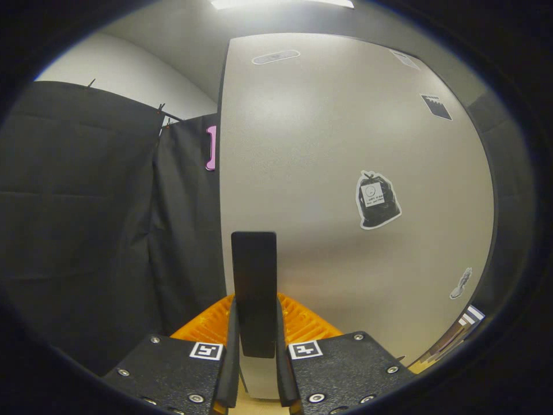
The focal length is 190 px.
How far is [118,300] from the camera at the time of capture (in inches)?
23.49

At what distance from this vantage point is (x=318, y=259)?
0.154 m

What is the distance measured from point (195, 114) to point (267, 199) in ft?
7.142

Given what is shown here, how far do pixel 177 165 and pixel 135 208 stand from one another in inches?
16.06

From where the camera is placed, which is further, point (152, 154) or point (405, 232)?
point (152, 154)

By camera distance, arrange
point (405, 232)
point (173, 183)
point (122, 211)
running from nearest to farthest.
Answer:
point (405, 232), point (122, 211), point (173, 183)

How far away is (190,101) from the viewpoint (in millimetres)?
1672

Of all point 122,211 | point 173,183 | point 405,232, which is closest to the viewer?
point 405,232

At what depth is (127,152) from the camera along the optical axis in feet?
2.660

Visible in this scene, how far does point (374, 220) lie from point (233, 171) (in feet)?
0.430

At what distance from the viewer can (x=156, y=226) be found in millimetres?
921

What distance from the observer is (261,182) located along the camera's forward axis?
15.6cm

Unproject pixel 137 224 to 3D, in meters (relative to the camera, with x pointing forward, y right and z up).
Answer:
(0.842, -0.767, -0.101)

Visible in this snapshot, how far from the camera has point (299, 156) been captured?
15.6 cm

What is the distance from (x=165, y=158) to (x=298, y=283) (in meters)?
1.235

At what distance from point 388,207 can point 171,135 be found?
1.397 metres

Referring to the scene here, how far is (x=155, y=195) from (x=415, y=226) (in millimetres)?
1197

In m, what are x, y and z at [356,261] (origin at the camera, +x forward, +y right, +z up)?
(0.151, 0.072, -0.054)

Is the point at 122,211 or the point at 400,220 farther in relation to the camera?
the point at 122,211

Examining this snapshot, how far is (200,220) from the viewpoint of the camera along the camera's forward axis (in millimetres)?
968

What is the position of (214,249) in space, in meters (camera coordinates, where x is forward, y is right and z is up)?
(0.932, -0.324, -0.252)

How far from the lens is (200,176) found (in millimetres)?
1046

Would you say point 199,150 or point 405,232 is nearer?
point 405,232
